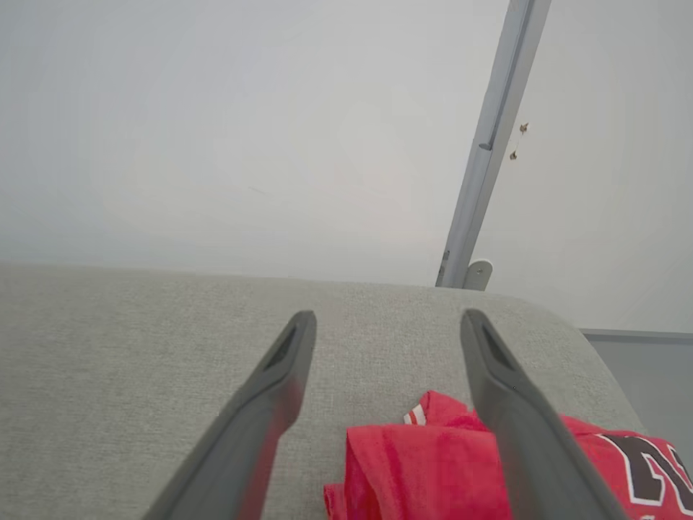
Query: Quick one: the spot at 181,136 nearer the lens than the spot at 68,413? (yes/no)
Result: no
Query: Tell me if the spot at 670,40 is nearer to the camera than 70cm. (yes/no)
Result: yes
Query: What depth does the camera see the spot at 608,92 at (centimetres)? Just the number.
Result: 45.8
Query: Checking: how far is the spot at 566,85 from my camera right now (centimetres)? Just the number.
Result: 45.0
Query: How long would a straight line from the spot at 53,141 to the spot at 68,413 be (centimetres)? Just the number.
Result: 33.4
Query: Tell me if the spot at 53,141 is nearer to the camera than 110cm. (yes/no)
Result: yes
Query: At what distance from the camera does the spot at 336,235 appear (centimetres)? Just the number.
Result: 53.1
